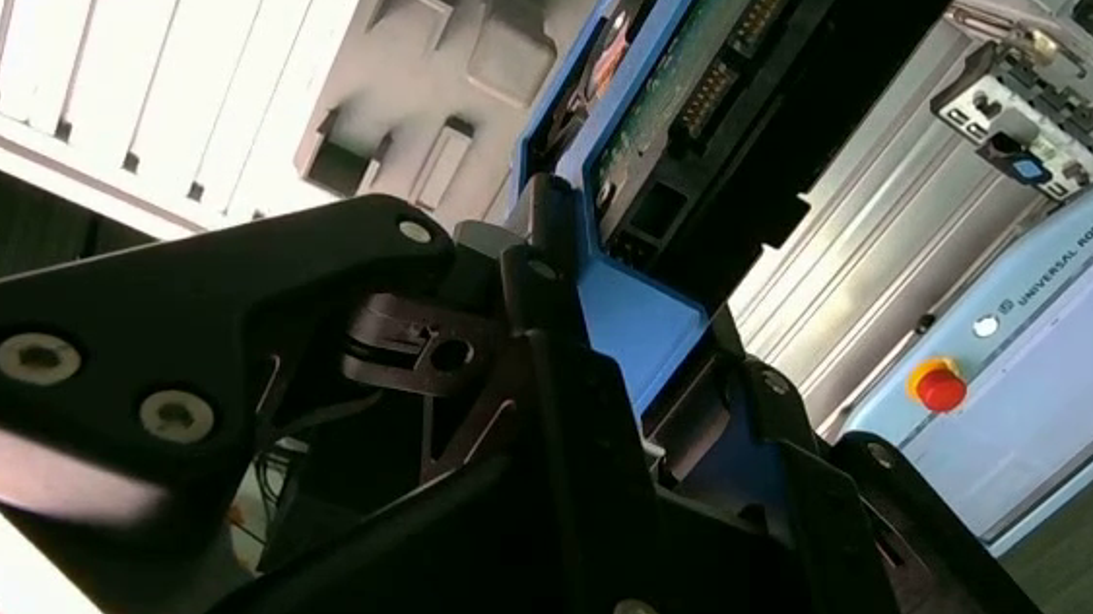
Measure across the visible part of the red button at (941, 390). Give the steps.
Actual span ≈ 3.1 cm
Endpoints: (926, 375), (958, 407)
Span in pixels = sqrt((958 - 926)^2 + (407 - 375)^2) = 45 px
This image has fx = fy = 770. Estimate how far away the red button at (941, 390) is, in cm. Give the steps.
Distance = focal length * actual span / span in pixels = 770 * 3.1 / 45 = 53.0 cm
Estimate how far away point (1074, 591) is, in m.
2.034
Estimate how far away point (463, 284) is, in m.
0.115
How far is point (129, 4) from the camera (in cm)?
42.0
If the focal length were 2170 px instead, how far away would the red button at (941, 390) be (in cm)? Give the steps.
Distance = focal length * actual span / span in pixels = 2170 * 3.1 / 45 = 149.5 cm
